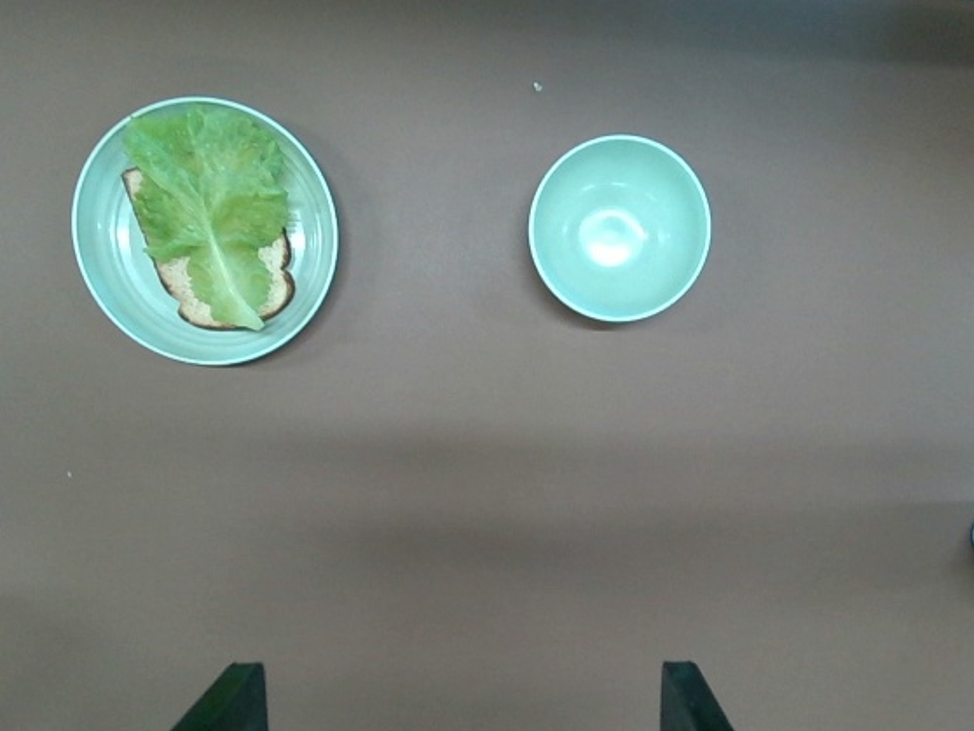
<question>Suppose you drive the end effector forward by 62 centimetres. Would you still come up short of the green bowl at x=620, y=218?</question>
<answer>no</answer>
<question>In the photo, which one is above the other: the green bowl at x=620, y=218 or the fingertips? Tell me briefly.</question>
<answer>The green bowl at x=620, y=218 appears above the fingertips in the photo.</answer>
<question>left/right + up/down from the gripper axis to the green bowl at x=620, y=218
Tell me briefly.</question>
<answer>Go 9.9 centimetres right and 19.0 centimetres up.</answer>
